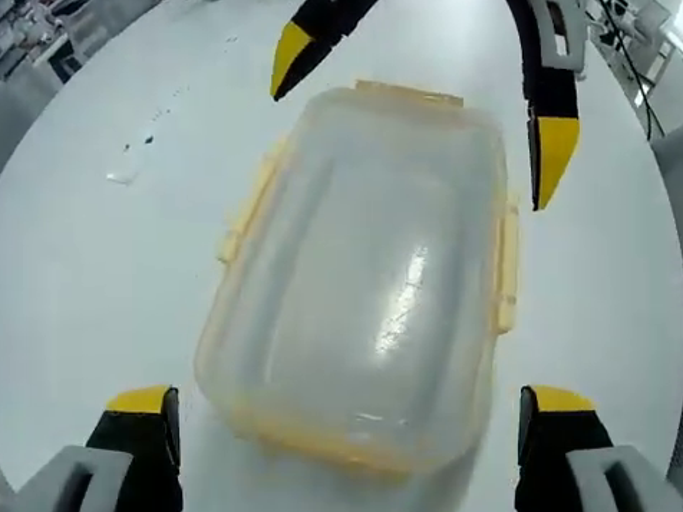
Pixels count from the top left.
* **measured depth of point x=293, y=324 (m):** 0.179
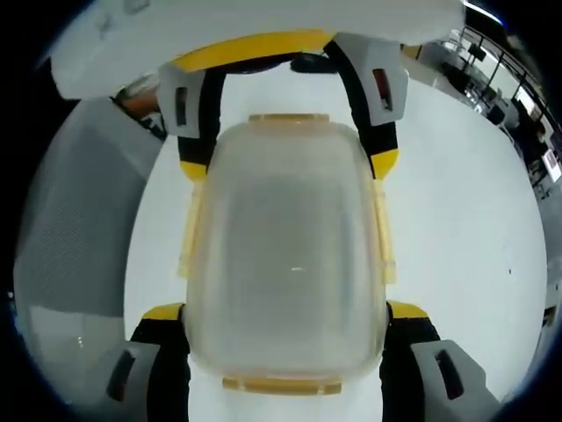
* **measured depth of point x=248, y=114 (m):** 0.235
